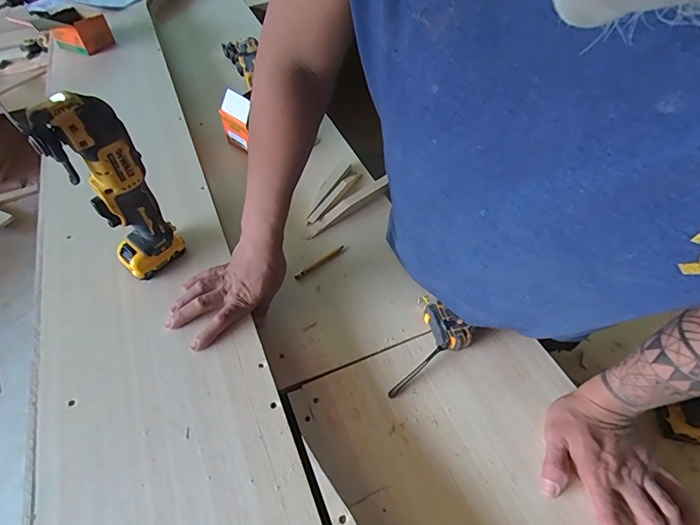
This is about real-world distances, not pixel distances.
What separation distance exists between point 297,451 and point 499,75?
40.5 cm

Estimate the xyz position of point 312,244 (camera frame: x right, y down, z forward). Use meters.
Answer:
(-0.066, -0.031, 0.698)

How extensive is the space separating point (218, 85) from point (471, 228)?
1070 mm

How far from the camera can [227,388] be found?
1.601 ft

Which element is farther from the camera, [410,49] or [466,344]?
[466,344]

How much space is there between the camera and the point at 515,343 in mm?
583

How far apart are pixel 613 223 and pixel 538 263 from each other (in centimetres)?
7.6

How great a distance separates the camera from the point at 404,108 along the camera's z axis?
0.297 metres

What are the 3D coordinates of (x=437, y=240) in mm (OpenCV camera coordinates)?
(81, -21, 393)

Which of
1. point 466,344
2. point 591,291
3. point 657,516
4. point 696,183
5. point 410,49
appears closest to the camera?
point 696,183

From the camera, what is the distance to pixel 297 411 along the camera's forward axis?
0.523 m

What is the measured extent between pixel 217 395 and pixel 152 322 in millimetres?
149

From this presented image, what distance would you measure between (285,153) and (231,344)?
0.830 feet

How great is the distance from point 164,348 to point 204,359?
62mm

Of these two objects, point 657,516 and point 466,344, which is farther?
point 466,344

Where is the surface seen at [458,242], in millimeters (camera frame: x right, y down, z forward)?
(94, -18, 367)

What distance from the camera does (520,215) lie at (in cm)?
28.9

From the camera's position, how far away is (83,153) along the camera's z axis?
16.72 inches

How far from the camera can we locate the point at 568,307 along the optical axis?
1.148 feet

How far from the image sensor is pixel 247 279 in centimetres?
53.4

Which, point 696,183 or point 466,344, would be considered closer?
point 696,183

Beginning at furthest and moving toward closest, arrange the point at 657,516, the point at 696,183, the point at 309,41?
the point at 657,516 → the point at 309,41 → the point at 696,183

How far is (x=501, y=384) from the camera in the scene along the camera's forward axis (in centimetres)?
54.9
